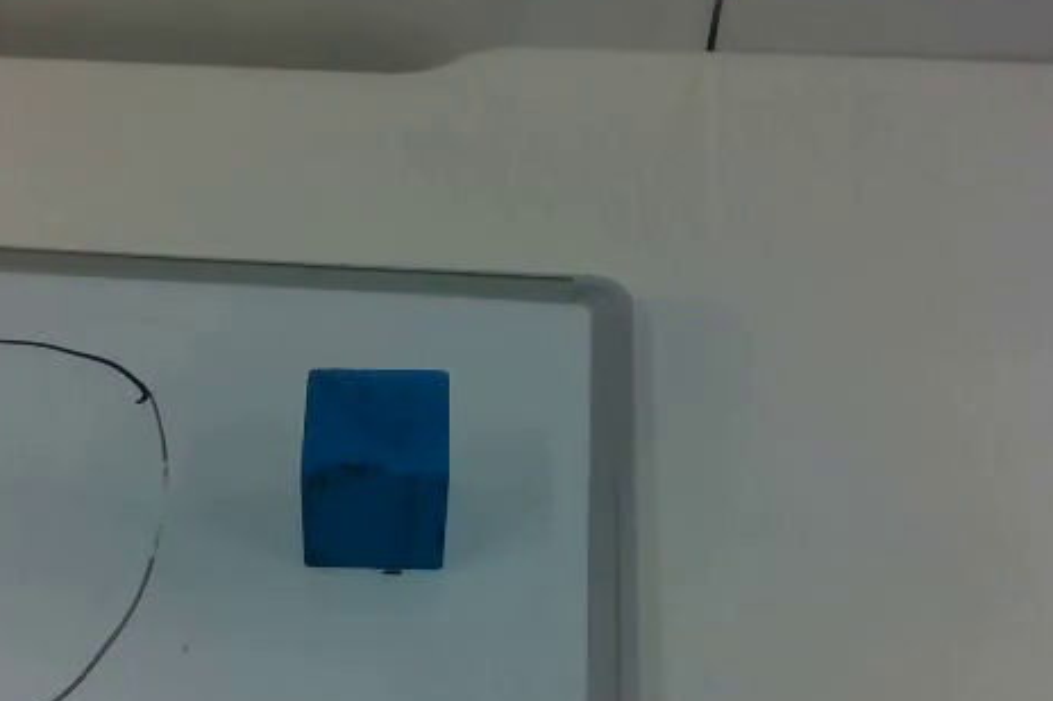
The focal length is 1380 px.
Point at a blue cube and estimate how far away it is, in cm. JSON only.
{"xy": [377, 470], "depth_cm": 45.3}
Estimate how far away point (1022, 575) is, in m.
0.490
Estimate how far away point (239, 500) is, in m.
0.516
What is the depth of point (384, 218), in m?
0.633
